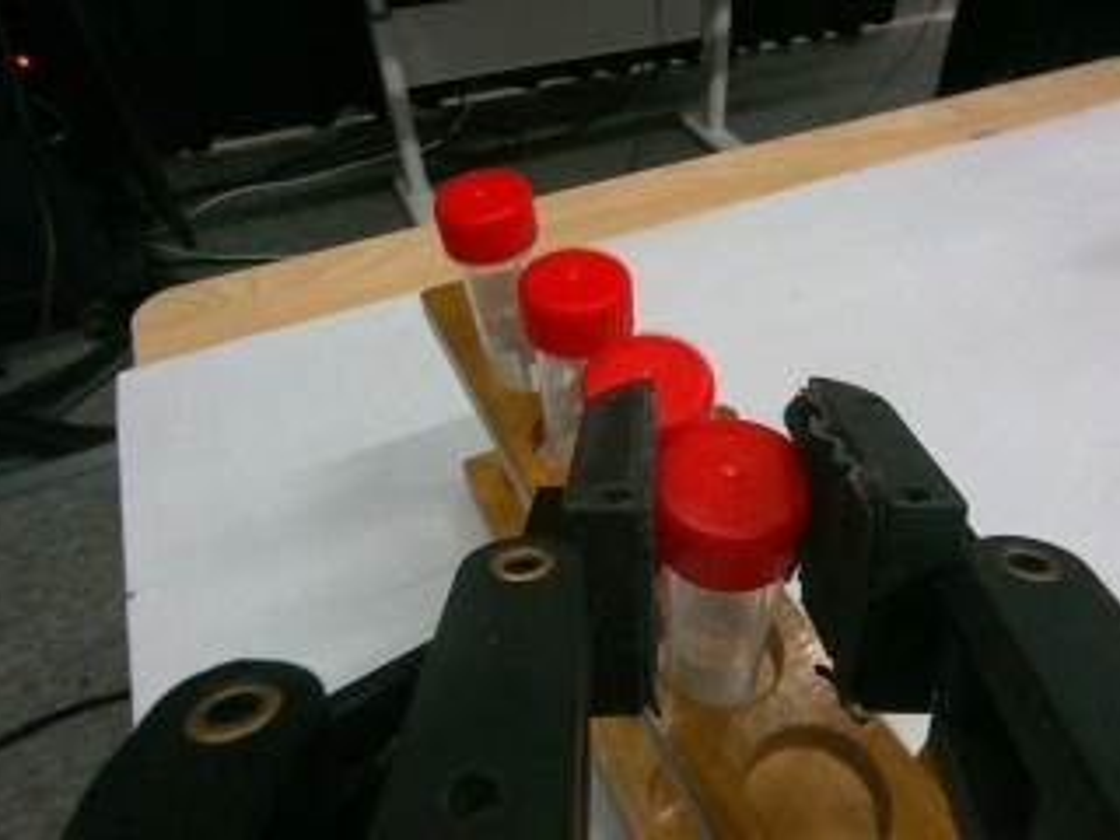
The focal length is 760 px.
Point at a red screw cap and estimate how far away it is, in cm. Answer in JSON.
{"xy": [572, 281], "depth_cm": 13.8}
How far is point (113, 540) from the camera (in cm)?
102.7
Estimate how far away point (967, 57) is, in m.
1.460
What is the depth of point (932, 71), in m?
2.248
